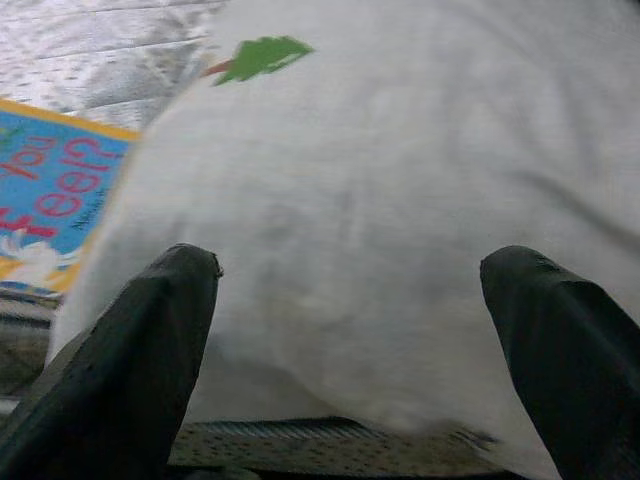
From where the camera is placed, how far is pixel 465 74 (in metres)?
0.168

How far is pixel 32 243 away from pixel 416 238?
244 mm

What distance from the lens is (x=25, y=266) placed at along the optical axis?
0.814ft

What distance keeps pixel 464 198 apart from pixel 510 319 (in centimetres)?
6.9

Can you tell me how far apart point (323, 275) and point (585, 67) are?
0.140 metres

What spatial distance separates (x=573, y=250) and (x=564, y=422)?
93mm

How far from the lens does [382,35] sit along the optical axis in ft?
0.599

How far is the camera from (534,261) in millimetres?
88

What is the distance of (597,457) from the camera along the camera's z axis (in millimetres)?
65

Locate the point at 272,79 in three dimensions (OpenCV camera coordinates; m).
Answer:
(-0.021, -0.069, 0.180)

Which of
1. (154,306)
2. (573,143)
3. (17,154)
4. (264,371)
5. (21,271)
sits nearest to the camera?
(154,306)

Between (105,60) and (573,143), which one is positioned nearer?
(573,143)

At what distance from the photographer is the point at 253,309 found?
0.166 meters

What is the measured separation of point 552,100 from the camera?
162mm

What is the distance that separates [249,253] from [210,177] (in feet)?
0.114

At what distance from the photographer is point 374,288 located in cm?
15.6

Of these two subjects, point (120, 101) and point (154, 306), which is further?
point (120, 101)

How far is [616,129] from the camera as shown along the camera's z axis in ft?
0.514

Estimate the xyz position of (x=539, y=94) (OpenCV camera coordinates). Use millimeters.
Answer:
(88, -56, 163)

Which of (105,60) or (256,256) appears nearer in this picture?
(256,256)

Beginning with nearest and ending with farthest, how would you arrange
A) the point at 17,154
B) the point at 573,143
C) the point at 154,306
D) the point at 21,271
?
the point at 154,306
the point at 573,143
the point at 21,271
the point at 17,154

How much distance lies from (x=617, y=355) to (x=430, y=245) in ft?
0.299

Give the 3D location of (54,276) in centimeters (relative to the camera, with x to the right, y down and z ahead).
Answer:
(-15.9, 2.5, 24.5)
